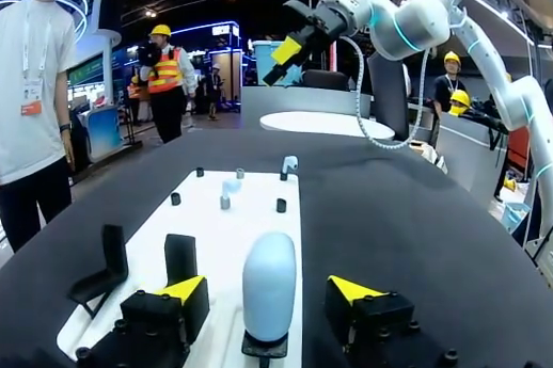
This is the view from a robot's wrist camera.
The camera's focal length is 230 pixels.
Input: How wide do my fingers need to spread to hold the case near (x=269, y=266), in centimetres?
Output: About 2.2 centimetres, judging by the image.
